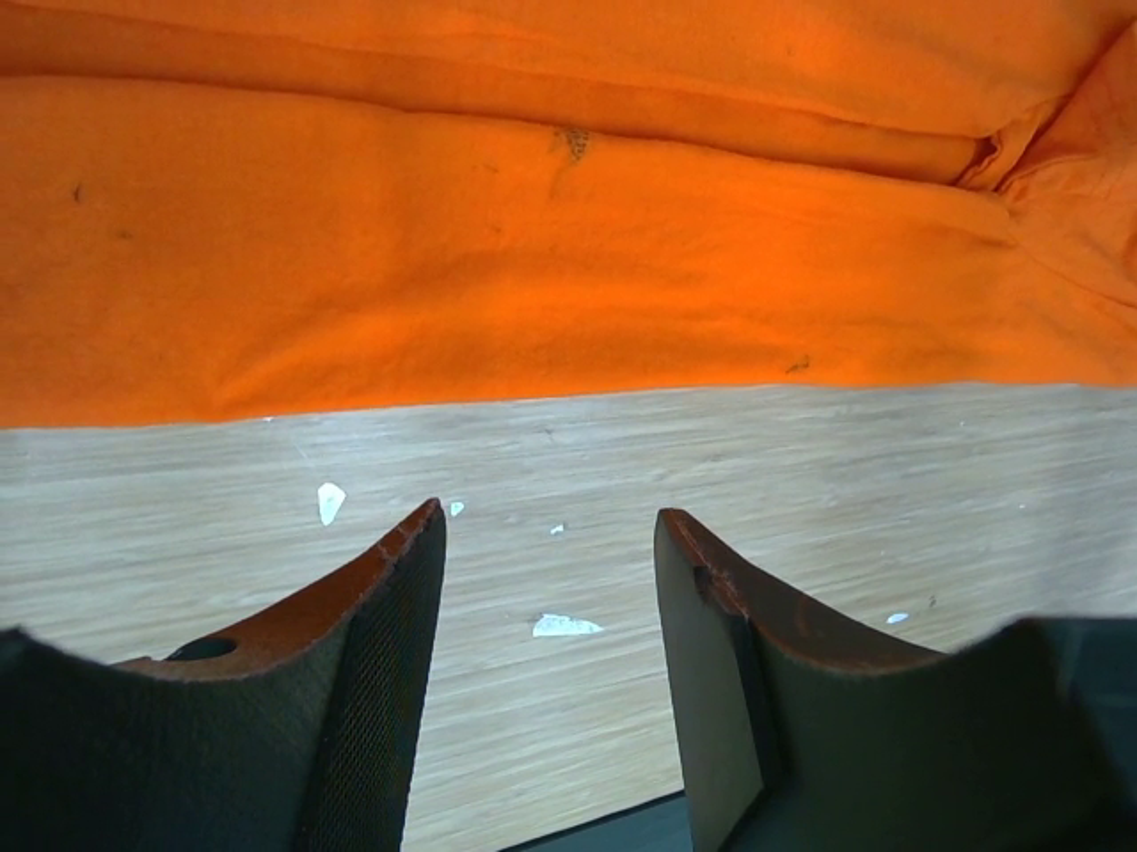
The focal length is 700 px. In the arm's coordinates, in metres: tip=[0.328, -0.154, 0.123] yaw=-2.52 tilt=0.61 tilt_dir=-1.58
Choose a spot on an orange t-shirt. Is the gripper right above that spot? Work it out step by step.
Orange t-shirt: at (274, 208)
Where the gripper would land: (435, 369)
Offset right in the picture ≈ -0.044 m
Offset up in the picture ≈ 0.055 m
Picture right, in the arm's axes = (cos(yaw), sin(yaw)) = (cos(-2.52), sin(-2.52)) = (-0.813, -0.582)
Picture up, in the arm's axes = (-sin(yaw), cos(yaw)) = (0.582, -0.813)
Move = offset right * picture right + offset up * picture up = -0.044 * (-0.813, -0.582) + 0.055 * (0.582, -0.813) = (0.068, -0.019) m
Goal = tip + move = (0.328, -0.154) + (0.068, -0.019) = (0.396, -0.173) m
Distance to move = sqrt(0.068^2 + (-0.019)^2) = 0.071 m
Lined up (within 0.02 m)? 0.071 >= 0.02, so no
